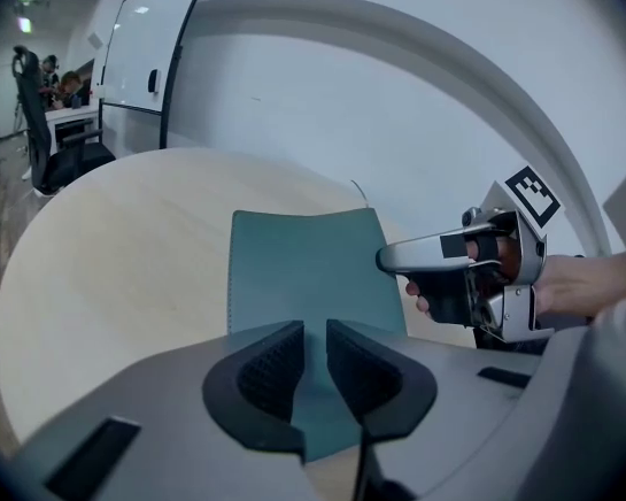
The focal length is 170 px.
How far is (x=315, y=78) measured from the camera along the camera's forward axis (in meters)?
0.584

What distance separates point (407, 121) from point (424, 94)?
0.148 m

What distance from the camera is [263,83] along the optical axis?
2.109 ft

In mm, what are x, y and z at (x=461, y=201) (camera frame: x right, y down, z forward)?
(723, -227, 668)

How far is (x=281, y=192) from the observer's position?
1.550ft

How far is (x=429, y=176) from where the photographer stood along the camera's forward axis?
0.667m

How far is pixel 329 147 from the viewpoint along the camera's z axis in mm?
742

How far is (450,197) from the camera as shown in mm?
677

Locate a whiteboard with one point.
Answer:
[155, 48]

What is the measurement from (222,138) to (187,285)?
1.068 m

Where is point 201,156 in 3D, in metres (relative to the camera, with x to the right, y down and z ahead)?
(-0.389, -0.319, 0.492)

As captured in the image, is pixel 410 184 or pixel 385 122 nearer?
pixel 385 122

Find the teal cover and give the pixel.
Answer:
[304, 267]

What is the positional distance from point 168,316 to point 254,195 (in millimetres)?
324

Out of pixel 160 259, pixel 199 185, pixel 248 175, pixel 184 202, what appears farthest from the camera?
pixel 248 175

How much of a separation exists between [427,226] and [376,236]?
81.9 cm

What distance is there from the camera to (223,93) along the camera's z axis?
0.711 metres

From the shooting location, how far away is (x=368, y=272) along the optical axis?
0.498 ft

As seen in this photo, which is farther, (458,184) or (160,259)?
(458,184)
